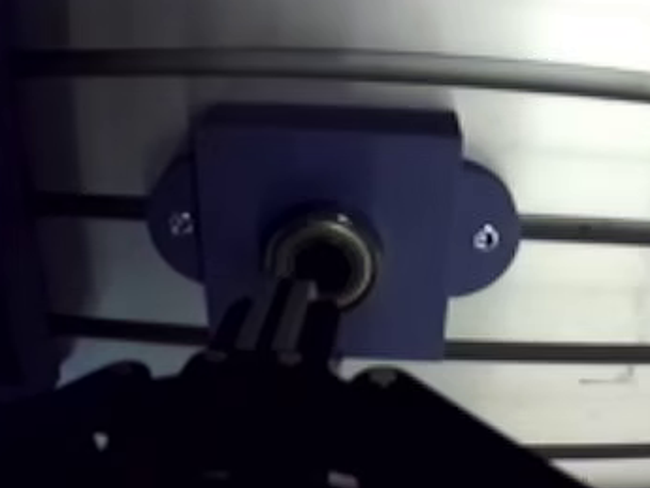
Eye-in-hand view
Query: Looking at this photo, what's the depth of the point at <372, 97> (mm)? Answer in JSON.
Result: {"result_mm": 214}
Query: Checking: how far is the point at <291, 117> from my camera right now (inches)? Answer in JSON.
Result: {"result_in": 8.0}
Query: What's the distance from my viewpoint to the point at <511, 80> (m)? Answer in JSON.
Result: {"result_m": 0.211}
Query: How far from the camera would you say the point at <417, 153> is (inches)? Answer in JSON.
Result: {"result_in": 7.7}
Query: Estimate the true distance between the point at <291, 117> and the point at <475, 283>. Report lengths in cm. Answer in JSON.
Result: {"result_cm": 7.8}
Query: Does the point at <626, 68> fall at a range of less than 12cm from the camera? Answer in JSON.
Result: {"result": false}
